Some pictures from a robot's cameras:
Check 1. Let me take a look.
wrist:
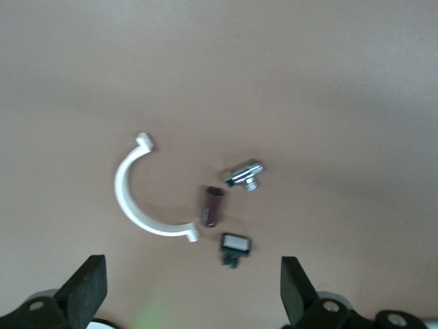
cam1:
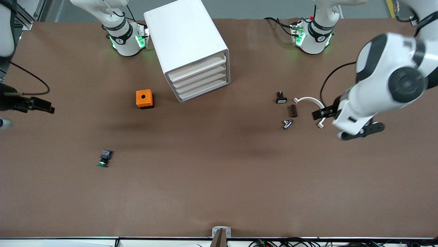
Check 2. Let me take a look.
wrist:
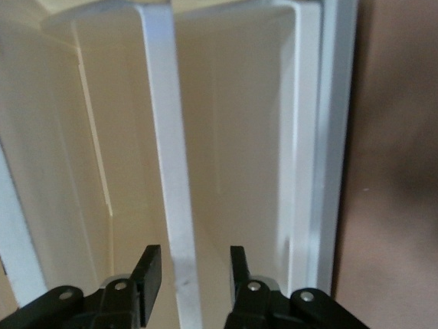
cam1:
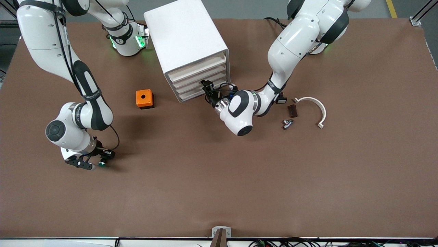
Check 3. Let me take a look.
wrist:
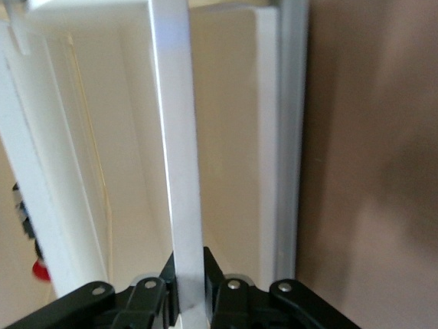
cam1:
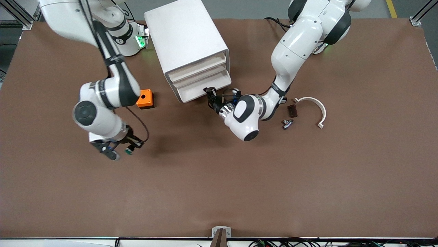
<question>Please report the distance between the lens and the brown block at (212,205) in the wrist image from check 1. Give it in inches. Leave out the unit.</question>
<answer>18.8</answer>
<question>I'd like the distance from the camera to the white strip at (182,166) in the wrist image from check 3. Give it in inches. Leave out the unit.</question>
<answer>4.2</answer>
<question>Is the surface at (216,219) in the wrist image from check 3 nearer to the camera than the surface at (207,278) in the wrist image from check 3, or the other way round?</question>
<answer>surface at (207,278) in the wrist image from check 3</answer>
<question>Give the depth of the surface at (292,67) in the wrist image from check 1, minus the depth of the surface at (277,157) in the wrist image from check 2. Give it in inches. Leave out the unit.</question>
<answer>9.0</answer>
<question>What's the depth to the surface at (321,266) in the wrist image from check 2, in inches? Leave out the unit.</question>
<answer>6.8</answer>
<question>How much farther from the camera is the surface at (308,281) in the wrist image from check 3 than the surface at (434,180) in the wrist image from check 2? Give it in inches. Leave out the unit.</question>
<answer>4.0</answer>
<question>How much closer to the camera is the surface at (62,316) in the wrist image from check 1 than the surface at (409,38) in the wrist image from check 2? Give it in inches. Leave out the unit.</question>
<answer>0.8</answer>
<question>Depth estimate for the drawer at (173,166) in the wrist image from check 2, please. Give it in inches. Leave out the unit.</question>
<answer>4.8</answer>
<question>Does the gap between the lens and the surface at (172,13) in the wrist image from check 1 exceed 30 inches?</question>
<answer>Nope</answer>
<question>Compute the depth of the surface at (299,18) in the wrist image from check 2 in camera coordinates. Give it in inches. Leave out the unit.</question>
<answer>5.3</answer>
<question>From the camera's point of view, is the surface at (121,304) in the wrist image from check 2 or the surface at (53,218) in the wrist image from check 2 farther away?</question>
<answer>surface at (53,218) in the wrist image from check 2</answer>
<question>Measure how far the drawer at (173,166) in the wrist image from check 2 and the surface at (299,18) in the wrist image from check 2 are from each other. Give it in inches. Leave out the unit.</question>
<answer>3.5</answer>
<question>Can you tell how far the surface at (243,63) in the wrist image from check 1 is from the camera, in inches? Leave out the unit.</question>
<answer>16.2</answer>
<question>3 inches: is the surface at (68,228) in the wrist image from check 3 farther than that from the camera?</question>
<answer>Yep</answer>
